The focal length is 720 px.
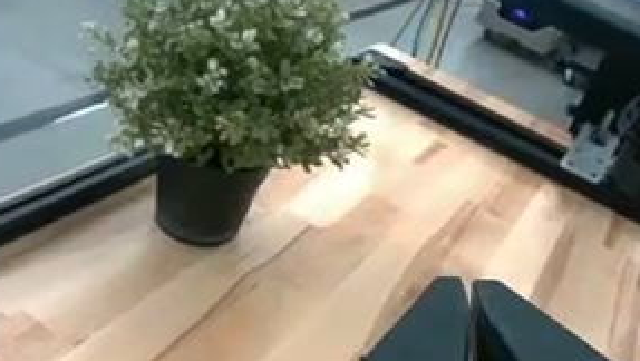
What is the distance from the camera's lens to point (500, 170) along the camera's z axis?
0.83 metres

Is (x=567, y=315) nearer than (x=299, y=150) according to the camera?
No

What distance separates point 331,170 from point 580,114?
0.51m

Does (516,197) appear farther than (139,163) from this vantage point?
Yes

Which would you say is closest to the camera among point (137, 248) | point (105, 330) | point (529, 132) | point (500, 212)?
point (105, 330)

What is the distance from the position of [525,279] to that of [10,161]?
6.329ft

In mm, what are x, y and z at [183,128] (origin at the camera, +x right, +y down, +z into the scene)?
(-82, -32, 457)

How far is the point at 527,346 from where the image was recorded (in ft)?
0.26

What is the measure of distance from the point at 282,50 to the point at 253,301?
18.2cm

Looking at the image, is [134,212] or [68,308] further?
[134,212]

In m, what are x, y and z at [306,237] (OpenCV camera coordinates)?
(-0.009, 0.048, 0.611)

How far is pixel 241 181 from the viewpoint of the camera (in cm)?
52.1

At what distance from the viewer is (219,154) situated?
492 mm

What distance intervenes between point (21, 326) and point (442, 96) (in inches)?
25.29

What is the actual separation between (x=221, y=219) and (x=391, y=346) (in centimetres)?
47.7

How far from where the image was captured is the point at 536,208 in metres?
0.78

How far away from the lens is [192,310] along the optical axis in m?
0.50

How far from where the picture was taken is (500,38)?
4424 mm

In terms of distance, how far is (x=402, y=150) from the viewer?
80.2 cm

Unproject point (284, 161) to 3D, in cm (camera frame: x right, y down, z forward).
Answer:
(-2.1, -1.2, 46.8)

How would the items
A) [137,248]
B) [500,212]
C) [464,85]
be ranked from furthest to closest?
1. [464,85]
2. [500,212]
3. [137,248]

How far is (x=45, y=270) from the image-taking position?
496mm
